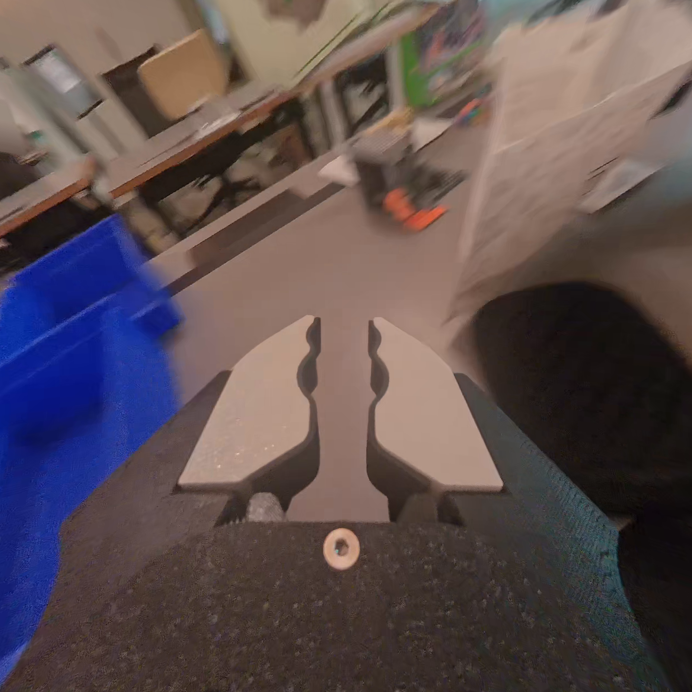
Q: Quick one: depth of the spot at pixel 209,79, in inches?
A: Somewhere near 55.2 in.
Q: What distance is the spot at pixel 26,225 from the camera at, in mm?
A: 1337 mm or so.
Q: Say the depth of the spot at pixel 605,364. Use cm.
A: I'd estimate 21.4 cm.
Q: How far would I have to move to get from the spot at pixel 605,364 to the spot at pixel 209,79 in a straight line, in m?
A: About 1.936 m.
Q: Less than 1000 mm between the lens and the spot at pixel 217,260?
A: Yep.
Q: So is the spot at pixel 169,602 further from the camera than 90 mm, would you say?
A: Nope.
